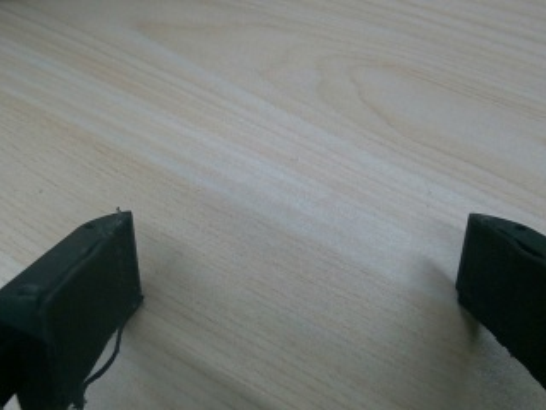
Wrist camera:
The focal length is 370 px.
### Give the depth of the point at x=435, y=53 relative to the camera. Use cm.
Roughly 14.5 cm

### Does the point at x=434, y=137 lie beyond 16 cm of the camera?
No

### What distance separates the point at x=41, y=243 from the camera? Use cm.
Roughly 10.5 cm

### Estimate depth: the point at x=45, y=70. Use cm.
Roughly 13.7 cm

